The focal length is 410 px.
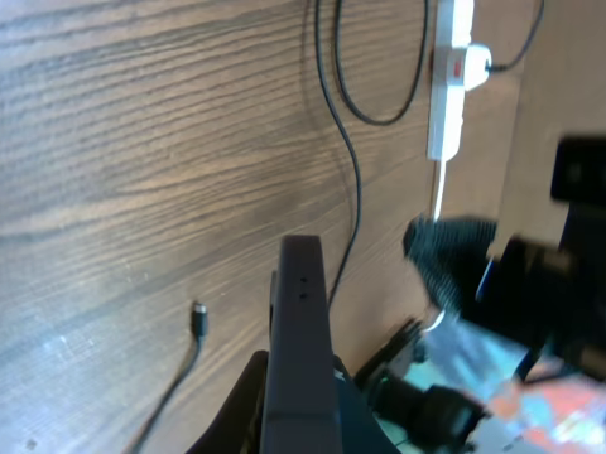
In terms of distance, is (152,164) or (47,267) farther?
(152,164)

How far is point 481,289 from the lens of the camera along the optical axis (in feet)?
0.840

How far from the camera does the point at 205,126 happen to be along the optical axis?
0.299 meters

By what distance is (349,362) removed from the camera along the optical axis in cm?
57.4

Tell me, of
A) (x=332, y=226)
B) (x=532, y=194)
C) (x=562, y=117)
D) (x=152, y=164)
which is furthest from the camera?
(x=532, y=194)

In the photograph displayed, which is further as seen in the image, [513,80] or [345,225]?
[513,80]

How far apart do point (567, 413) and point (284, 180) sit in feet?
3.454

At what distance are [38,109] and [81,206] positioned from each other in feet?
0.195

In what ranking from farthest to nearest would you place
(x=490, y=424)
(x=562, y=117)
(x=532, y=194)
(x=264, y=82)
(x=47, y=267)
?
(x=532, y=194), (x=562, y=117), (x=490, y=424), (x=264, y=82), (x=47, y=267)

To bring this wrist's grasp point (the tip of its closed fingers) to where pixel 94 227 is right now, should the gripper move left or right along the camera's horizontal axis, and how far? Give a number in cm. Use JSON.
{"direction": "left", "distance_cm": 13.0}

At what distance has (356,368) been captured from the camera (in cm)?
59.5

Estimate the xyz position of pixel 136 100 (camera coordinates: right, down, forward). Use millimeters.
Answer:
(-104, -80, 256)

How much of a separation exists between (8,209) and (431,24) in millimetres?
486

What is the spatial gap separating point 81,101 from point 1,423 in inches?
7.84

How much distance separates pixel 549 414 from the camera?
1041 mm

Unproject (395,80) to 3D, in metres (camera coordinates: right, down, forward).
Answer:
(0.107, -0.169, 0.472)

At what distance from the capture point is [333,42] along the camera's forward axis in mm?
377

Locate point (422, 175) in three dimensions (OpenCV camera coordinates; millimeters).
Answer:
(172, -74, 591)

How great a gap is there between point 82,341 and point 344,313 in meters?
0.326

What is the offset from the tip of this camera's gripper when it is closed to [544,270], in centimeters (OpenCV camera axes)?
(14.3, -0.8, 14.5)

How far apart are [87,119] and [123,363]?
6.86 inches

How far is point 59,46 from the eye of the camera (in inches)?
8.55

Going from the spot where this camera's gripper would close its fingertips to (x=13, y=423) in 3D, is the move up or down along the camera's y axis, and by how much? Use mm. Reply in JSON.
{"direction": "down", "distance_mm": 88}

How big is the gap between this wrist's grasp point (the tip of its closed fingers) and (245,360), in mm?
326

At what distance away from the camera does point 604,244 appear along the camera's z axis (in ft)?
0.718

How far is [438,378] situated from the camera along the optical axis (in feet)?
4.063

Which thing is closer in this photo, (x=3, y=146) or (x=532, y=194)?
(x=3, y=146)
